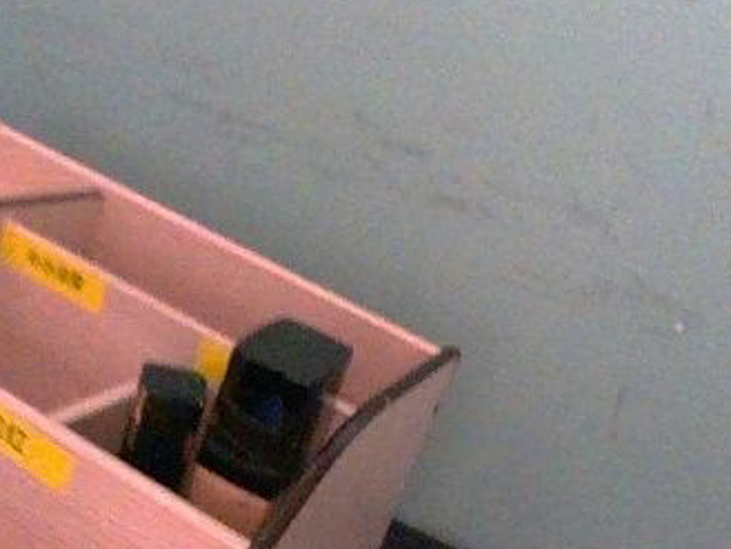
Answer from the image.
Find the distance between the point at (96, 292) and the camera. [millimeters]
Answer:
The point at (96, 292) is at a depth of 312 mm.
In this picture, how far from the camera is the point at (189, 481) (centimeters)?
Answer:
Along the camera's viewing axis, the point at (189, 481) is 25.9 cm out.
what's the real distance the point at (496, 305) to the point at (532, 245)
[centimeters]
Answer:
The direct distance between the point at (496, 305) and the point at (532, 245) works out to 3.4 cm.
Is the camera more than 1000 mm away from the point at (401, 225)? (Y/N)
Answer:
N.
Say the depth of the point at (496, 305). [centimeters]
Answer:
The point at (496, 305) lies at roughly 41.8 cm from the camera.
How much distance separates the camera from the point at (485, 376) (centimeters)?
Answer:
The camera is separated from the point at (485, 376) by 42.8 cm.
